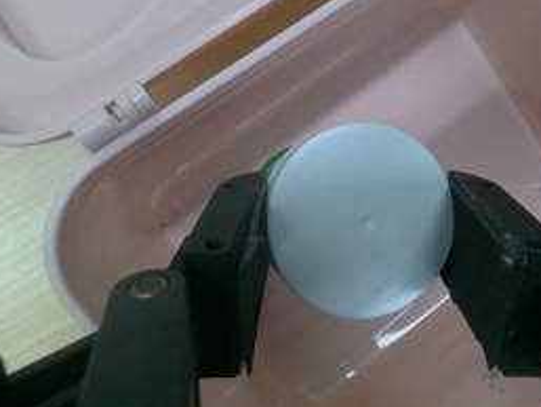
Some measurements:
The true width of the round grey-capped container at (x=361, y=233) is 38 mm.
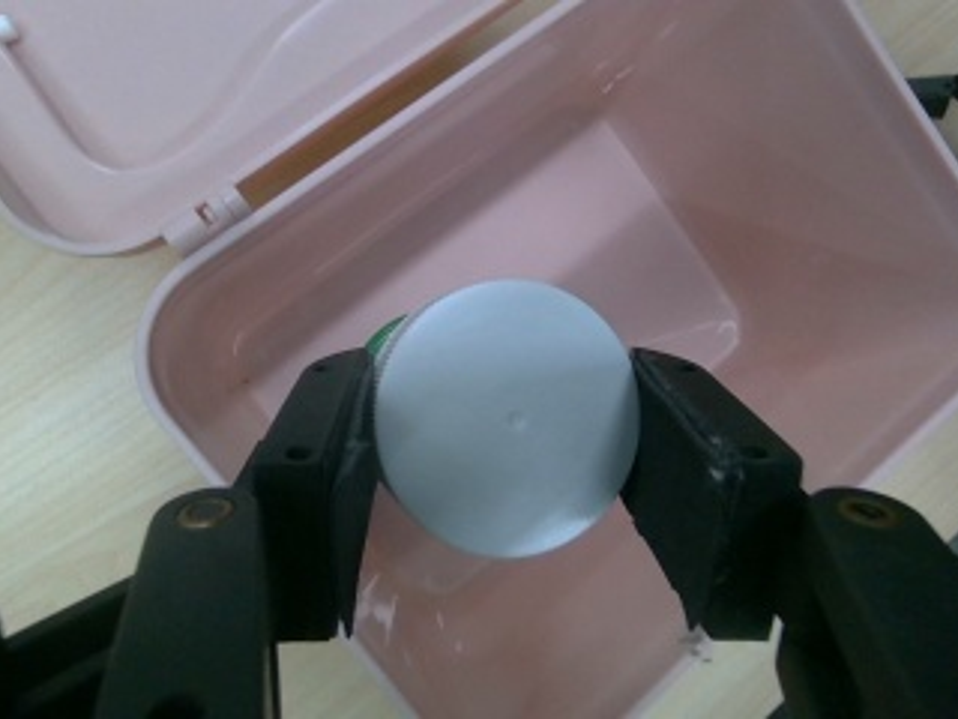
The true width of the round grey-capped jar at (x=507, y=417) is 38 mm.
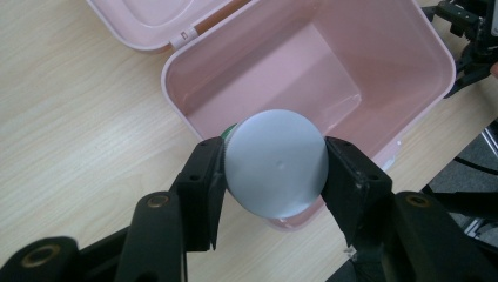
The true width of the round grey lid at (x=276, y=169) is 38 mm.
